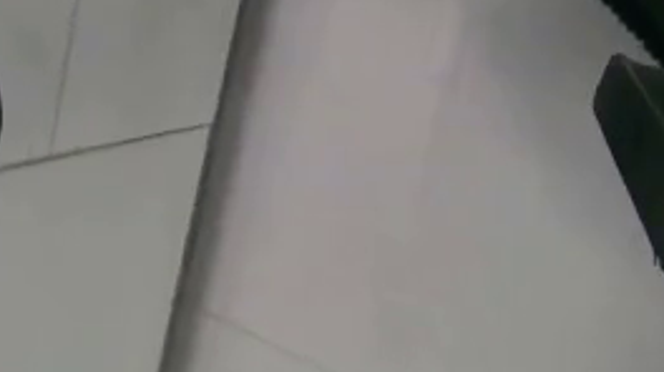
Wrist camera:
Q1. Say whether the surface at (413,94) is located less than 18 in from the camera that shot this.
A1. no

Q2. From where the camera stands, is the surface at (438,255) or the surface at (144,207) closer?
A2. the surface at (144,207)

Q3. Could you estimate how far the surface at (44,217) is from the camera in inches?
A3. 21.3 in

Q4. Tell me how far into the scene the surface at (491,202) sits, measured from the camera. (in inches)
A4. 30.2 in

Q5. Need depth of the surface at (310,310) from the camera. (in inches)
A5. 33.3 in

